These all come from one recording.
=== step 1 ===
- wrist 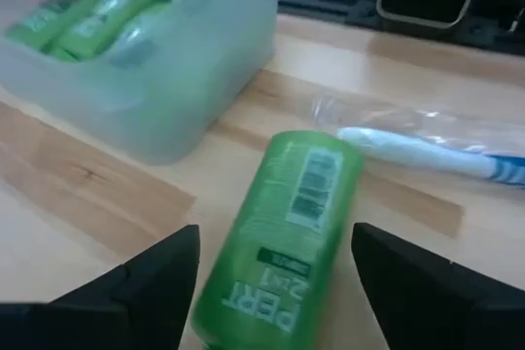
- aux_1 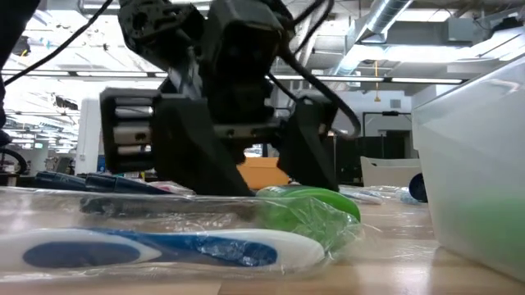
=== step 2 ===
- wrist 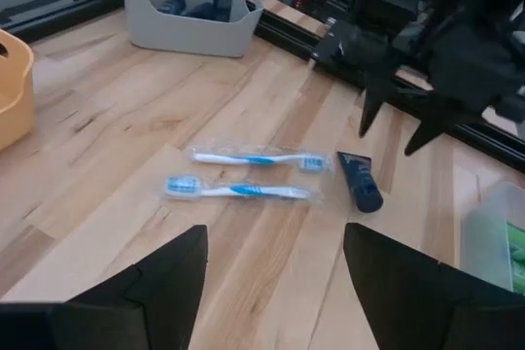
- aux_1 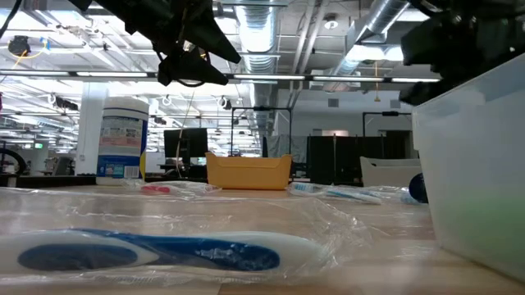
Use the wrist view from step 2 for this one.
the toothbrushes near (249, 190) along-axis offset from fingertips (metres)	0.210
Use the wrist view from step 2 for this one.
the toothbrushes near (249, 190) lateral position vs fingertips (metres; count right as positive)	-0.012
